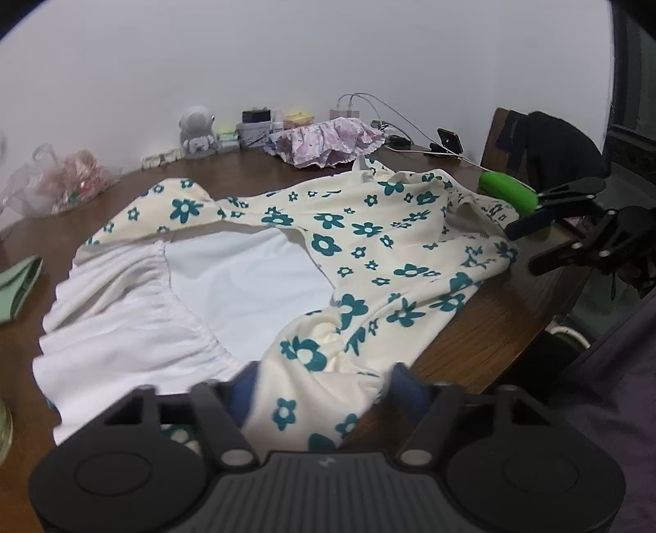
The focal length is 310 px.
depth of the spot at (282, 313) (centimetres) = 20.9
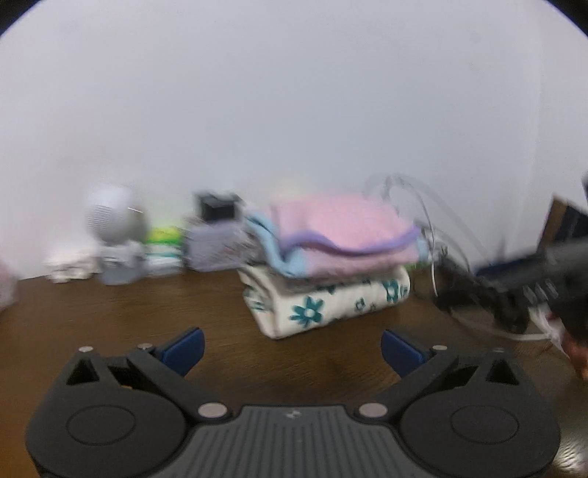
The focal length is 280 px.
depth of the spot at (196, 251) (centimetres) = 36.9
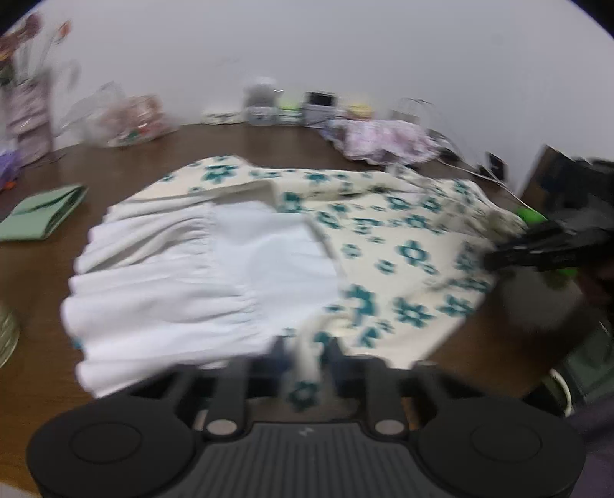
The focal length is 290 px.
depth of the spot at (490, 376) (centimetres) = 17.5
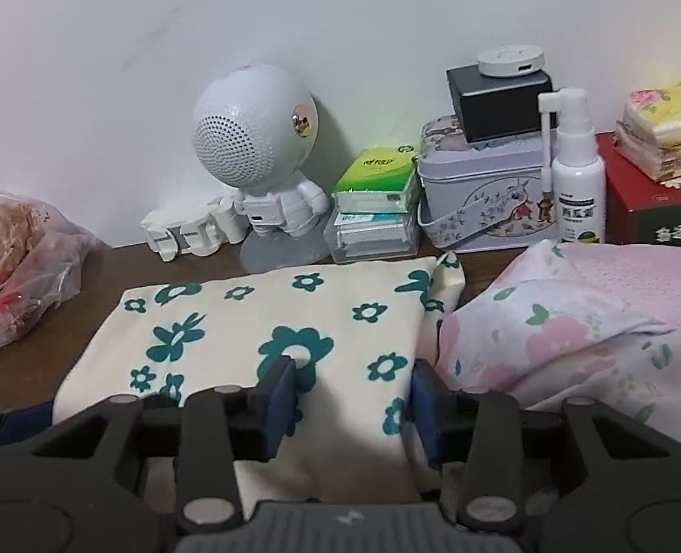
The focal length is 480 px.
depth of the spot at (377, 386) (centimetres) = 14.4
